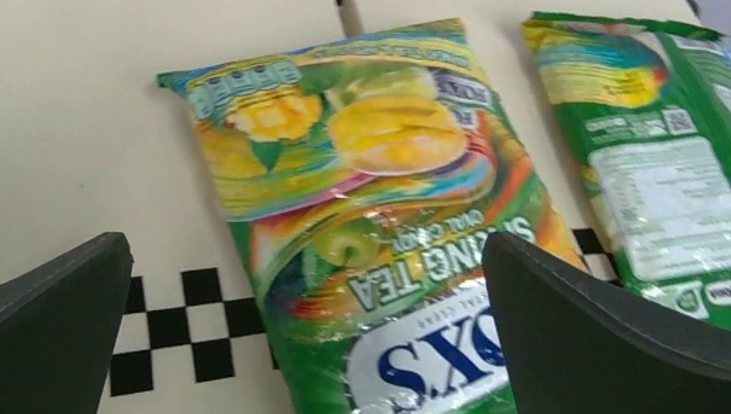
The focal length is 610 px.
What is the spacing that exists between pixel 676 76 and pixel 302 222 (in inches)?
8.00

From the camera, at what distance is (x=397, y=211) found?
204 millimetres

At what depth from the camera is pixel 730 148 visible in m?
0.281

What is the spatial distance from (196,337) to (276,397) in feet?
0.101

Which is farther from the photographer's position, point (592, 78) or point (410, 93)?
point (592, 78)

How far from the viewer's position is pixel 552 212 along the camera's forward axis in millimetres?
235

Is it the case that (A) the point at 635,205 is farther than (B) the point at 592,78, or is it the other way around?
(B) the point at 592,78

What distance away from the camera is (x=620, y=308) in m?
0.098

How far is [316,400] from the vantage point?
0.182 metres

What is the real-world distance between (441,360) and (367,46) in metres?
0.117

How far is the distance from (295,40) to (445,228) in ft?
0.361

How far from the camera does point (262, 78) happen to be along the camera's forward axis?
20.8 cm

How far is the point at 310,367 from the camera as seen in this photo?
18.4 cm

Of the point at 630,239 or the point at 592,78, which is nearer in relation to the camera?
the point at 630,239

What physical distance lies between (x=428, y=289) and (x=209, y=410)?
76mm

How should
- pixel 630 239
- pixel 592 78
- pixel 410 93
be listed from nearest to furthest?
pixel 410 93
pixel 630 239
pixel 592 78

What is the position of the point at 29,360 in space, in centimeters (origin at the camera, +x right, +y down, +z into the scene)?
(-5.3, 2.4, 9.4)

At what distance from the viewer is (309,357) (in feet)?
0.605

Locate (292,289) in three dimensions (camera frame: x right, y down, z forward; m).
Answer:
(-0.023, 0.025, 0.189)

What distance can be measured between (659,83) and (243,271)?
0.210 m

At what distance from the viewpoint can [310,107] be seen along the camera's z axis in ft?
0.680

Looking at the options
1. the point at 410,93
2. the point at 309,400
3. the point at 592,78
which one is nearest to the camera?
the point at 309,400

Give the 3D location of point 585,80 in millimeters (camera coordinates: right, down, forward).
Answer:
(99, -58, 281)
